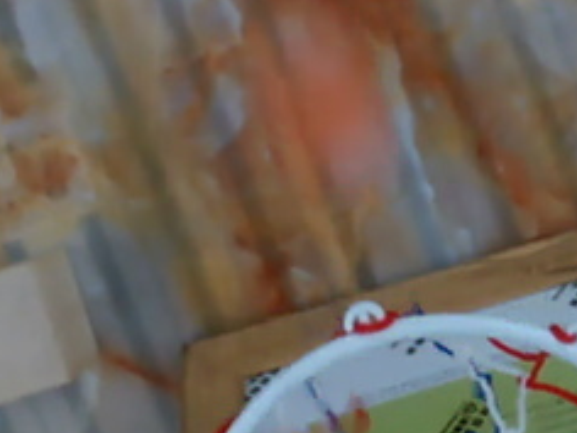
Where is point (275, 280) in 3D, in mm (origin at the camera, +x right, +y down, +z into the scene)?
(-7, 33, 582)

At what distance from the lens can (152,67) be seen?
57.5 centimetres

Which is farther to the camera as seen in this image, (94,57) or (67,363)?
(94,57)

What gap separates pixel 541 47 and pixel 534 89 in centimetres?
2.2

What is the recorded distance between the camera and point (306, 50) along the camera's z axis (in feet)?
1.87

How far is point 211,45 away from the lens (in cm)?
57.2

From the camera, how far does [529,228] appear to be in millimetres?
571

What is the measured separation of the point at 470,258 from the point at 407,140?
0.07m

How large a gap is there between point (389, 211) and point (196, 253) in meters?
0.10

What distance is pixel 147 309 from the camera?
58.7cm

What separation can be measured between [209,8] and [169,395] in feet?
0.66

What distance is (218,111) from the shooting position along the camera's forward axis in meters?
0.57

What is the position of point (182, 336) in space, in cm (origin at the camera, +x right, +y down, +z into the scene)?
(-5.5, 6.2, 58.7)

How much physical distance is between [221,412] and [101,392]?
92mm

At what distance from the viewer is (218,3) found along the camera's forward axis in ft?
1.87

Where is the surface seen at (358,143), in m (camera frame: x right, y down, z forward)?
(0.036, -0.038, 0.572)

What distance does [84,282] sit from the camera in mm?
587

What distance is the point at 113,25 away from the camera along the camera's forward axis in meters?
0.57

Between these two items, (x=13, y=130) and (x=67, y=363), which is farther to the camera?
(x=13, y=130)

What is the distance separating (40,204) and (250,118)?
0.379 feet
